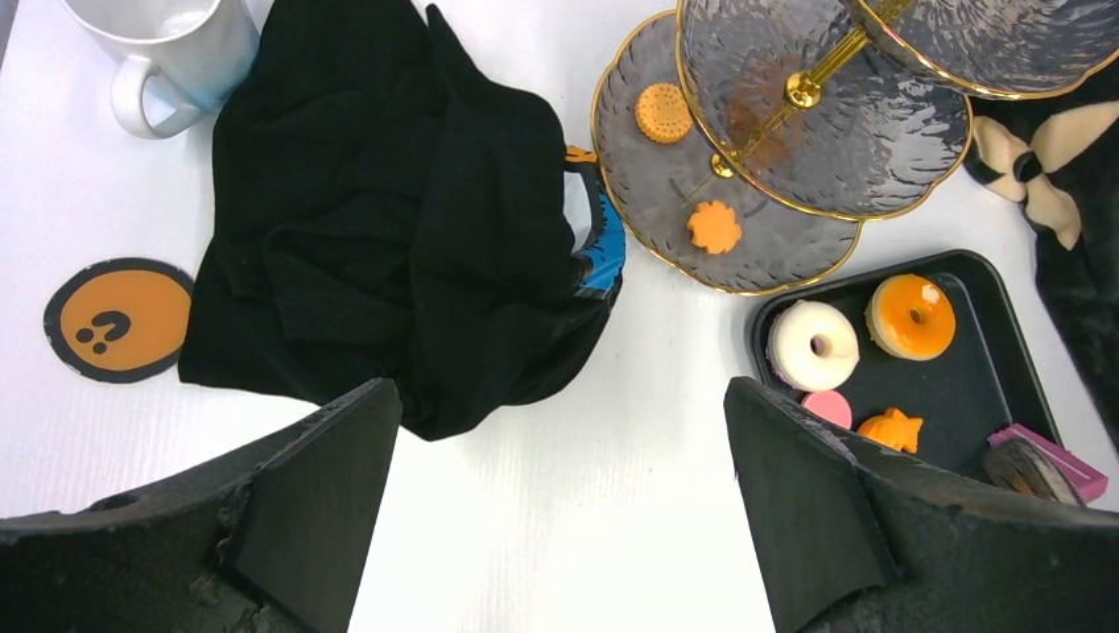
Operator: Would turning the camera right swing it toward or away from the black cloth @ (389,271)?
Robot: away from
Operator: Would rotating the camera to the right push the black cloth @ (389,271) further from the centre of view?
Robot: yes
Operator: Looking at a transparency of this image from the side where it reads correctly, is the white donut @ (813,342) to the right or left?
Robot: right
